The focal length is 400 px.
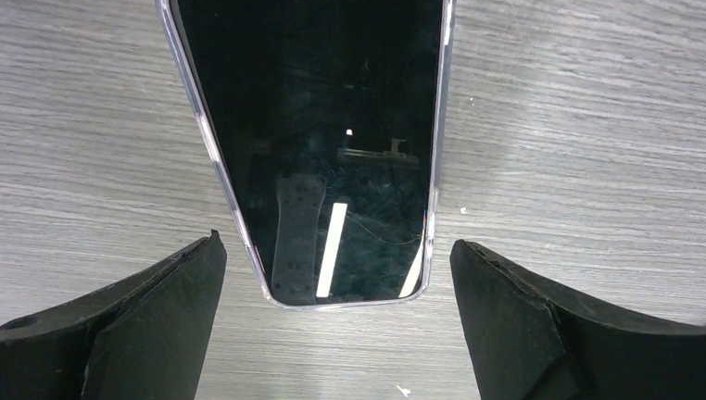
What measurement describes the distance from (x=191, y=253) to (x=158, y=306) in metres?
0.028

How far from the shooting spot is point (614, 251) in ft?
0.617

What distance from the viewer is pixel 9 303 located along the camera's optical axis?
0.203 metres

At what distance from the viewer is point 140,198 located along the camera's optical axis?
15.6 cm

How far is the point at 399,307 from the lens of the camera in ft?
0.711

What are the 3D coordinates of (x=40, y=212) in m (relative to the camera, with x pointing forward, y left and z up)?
(0.160, 0.127, -0.005)

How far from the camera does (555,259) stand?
0.191 m

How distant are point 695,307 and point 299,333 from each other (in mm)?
223

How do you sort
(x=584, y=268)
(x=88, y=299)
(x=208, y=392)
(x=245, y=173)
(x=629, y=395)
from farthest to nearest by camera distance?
1. (x=208, y=392)
2. (x=584, y=268)
3. (x=245, y=173)
4. (x=88, y=299)
5. (x=629, y=395)

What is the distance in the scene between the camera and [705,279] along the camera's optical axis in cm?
20.6

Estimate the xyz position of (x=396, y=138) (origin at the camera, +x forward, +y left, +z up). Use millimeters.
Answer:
(129, -14, 20)

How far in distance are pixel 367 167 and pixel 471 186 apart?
0.152ft

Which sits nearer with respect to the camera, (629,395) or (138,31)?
(629,395)

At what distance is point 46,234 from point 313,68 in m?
0.143

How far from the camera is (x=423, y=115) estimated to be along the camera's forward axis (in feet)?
0.405

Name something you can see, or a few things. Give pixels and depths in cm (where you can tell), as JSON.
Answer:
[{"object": "clear case", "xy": [438, 112]}, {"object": "phone", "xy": [317, 131], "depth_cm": 12.6}, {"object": "worktop", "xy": [595, 112], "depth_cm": 13.5}]

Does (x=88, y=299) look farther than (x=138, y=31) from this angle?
No

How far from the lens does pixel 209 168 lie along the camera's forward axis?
0.147 meters
